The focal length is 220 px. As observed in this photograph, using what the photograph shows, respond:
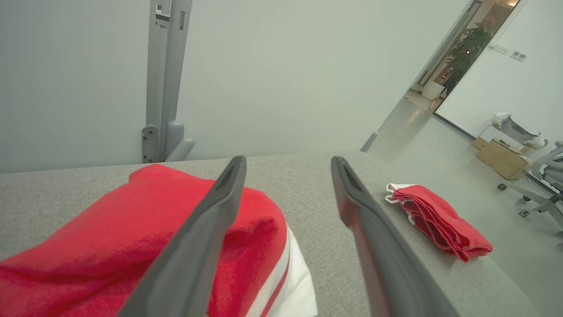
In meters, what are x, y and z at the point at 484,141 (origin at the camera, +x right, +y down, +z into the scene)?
(3.006, -0.147, 3.069)

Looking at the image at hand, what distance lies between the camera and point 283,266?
16.9 cm

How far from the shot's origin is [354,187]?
3.41 inches

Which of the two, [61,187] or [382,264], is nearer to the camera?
[382,264]

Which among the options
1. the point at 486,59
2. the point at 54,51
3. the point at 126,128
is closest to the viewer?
the point at 54,51

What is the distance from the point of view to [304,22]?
1.802 ft

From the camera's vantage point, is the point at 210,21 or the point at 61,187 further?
the point at 210,21

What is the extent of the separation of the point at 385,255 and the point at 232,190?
0.179ft

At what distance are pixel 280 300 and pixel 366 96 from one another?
86.9 centimetres

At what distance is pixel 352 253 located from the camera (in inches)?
10.93

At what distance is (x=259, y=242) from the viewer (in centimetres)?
17.3

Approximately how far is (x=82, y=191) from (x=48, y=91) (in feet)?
1.052

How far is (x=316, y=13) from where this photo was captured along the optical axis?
54.7 cm

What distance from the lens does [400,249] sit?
62mm

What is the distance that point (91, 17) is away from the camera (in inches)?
13.54

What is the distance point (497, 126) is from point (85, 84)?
438.3cm

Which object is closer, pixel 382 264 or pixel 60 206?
pixel 382 264

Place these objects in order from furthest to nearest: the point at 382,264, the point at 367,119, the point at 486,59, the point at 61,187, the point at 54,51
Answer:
the point at 486,59, the point at 367,119, the point at 54,51, the point at 61,187, the point at 382,264

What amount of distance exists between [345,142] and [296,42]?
596mm

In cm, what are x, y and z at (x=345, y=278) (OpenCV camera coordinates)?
(7.4, 14.7, 24.4)

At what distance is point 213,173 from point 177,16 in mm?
327

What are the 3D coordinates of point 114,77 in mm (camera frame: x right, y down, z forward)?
(-333, -146, 418)

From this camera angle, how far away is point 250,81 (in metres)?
0.585
